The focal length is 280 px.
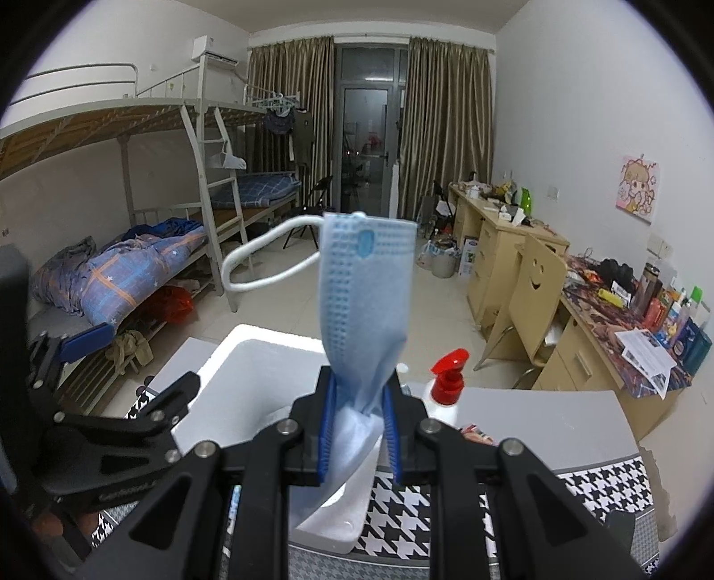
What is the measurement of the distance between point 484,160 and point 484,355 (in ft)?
8.97

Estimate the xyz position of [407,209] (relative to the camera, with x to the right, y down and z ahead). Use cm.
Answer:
(65.3, -124.6, 341.7)

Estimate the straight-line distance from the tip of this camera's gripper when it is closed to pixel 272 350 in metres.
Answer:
0.17

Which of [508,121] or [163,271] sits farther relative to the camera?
[508,121]

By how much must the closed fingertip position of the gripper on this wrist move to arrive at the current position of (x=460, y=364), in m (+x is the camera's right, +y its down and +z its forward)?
(0.081, 0.011, 0.074)

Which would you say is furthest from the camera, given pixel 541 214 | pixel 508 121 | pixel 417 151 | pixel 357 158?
pixel 357 158

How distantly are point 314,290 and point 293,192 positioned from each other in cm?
173.7

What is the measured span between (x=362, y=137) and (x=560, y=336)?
134.62 inches

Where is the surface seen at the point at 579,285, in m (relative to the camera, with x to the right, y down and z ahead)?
(0.843, -0.070, 0.786)

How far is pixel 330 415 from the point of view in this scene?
90 millimetres

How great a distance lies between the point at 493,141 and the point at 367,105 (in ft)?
5.61

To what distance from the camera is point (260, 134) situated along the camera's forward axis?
3.12 meters

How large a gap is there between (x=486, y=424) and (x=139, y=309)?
2.01 meters

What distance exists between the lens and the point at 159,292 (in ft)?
4.96

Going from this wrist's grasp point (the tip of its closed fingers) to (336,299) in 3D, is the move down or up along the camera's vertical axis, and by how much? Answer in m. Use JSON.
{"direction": "up", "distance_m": 0.038}

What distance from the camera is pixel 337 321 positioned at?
9.0 cm

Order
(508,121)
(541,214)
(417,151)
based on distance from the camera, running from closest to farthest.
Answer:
(541,214) < (508,121) < (417,151)

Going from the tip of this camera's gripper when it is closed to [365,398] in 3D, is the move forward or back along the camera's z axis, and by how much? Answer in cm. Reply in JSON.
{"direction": "back", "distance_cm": 2.3}

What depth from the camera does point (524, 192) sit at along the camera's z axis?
1.96 metres

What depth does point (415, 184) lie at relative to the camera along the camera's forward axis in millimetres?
3231

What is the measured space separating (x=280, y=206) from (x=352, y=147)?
4.257 ft

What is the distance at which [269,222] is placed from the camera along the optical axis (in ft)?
9.70

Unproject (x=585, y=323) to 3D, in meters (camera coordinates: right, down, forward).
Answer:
(0.680, 0.058, 0.604)

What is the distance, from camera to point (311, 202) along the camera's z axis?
320.1cm

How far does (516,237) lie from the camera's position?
142.3 cm

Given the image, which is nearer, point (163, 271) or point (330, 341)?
point (330, 341)
